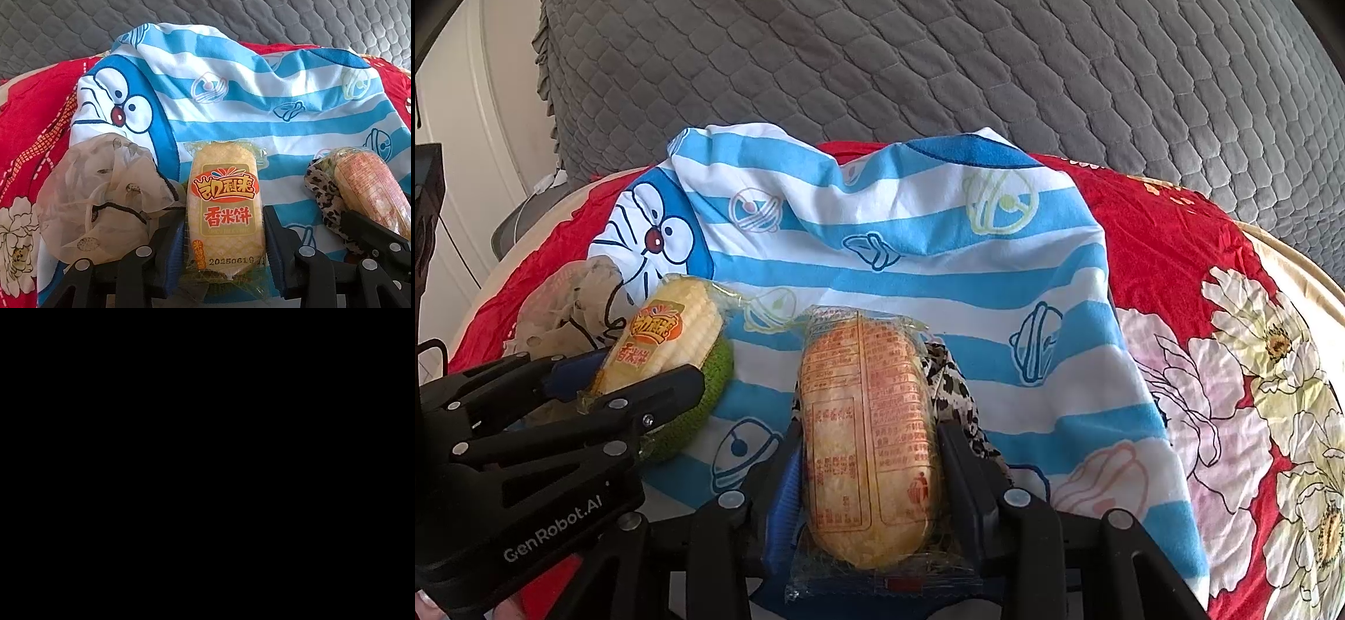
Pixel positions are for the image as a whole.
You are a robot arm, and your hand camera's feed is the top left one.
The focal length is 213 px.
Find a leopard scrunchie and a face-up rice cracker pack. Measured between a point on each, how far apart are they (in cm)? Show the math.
Leopard scrunchie: pixel (321, 195), depth: about 14.0 cm
Face-up rice cracker pack: pixel (226, 206), depth: about 10.6 cm
Gap across the image: about 6.8 cm
Depth gap = 14.0 - 10.6 = 3.4 cm
Total distance = sqrt(gap across the image^2 + depth gap^2) = sqrt(6.8^2 + 3.4^2) = 7.6 cm
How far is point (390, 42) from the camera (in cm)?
42.4
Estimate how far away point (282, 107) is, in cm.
19.4
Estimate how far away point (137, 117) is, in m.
0.173
